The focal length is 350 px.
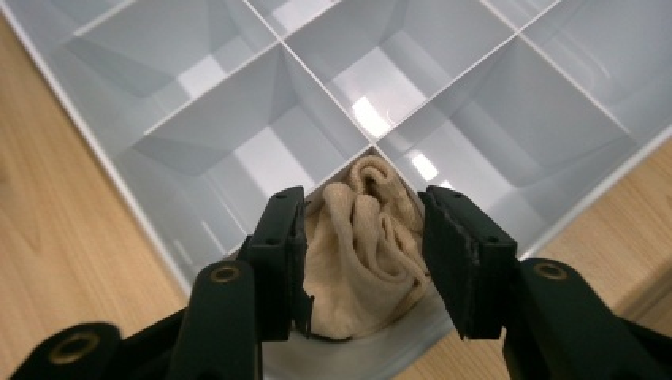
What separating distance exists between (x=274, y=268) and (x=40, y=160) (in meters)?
0.209

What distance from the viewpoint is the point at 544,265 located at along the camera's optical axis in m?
0.067

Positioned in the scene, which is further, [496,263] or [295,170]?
[295,170]

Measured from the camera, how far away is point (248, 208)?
18.6cm

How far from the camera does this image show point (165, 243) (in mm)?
106

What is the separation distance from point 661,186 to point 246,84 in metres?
0.219

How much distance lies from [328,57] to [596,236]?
168mm

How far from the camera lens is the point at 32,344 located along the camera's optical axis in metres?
0.177

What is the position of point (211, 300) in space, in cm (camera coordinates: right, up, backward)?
(-2.2, -1.9, -6.1)

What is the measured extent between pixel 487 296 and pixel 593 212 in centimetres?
15.1

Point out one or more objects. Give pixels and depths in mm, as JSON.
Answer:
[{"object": "bunched beige cloth", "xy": [365, 238], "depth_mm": 127}]

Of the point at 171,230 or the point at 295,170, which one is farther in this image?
the point at 295,170

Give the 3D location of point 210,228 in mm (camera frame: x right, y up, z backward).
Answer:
(-58, -18, -160)

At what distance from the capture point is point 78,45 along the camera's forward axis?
15.4cm

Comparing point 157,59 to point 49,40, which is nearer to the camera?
point 49,40

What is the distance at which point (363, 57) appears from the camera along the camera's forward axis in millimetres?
204

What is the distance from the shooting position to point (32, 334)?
17.9 centimetres

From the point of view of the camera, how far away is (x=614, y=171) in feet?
0.343
